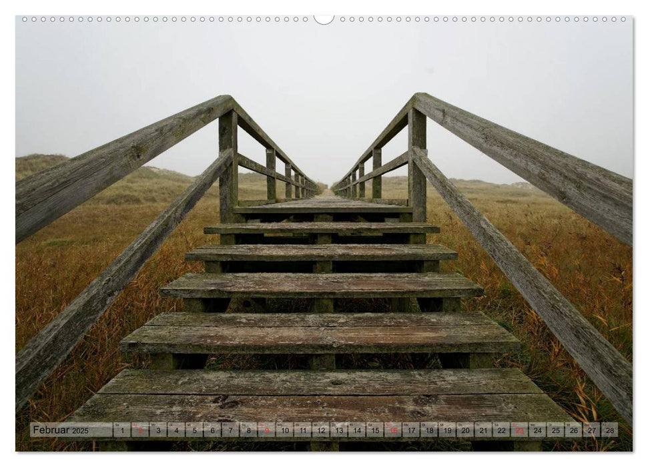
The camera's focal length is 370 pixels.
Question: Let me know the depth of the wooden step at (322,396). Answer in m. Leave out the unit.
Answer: 1.37

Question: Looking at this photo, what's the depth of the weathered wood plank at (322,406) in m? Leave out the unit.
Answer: 1.32

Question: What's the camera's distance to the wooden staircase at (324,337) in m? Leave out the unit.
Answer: 1.58

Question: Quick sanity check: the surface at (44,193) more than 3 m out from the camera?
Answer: nope

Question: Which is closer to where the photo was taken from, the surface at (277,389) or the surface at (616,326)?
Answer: surface at (277,389)

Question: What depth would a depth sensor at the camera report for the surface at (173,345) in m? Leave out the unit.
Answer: 1.53

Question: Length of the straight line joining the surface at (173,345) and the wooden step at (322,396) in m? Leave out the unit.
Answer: 0.66

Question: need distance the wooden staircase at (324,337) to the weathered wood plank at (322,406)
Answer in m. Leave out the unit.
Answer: 0.32

